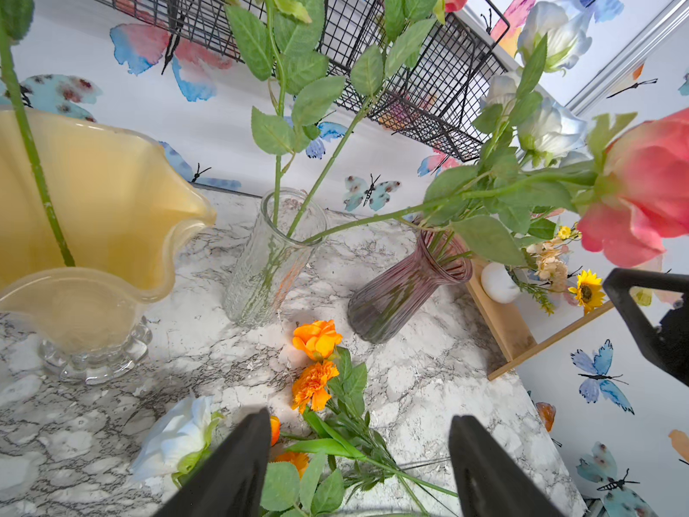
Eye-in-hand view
Prompt: What translation of the gripper, in its own frame, lands the fingertips on the yellow vase at 129,210?
Response: 7 in left; 1 in up; 6 in forward

Prompt: up or down in the picture so the gripper points at the pink rose at 681,164
Response: Up

Prompt: How far forward, along the gripper's axis, is the pink rose at 681,164 from the tips of the jaws?
Response: 3 in

Prompt: Which way is the pink rose at 681,164 from the gripper, left or right?
Response: Right

Prompt: What's the along-axis gap between the gripper tips and the orange rose at 316,338?
Response: 10 in

